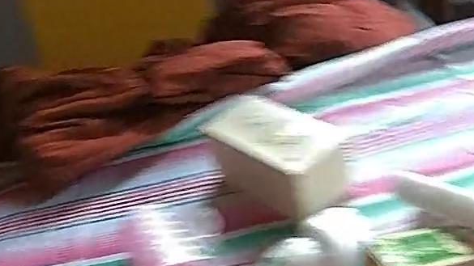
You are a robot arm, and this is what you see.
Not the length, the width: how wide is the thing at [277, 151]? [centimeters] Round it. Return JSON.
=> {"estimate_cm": 7}
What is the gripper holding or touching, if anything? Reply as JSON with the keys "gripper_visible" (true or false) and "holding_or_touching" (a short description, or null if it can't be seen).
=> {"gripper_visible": false, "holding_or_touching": null}
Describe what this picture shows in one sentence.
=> A blurry view of a cream-coloured box and several pale objects on a striped cloth in pink, white and green, with a crumpled reddish-brown cloth behind them.
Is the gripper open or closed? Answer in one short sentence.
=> I can't tell, because no gripper can be clearly made out in the photo.
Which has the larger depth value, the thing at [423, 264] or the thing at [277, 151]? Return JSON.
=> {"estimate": "thing at [277, 151]"}
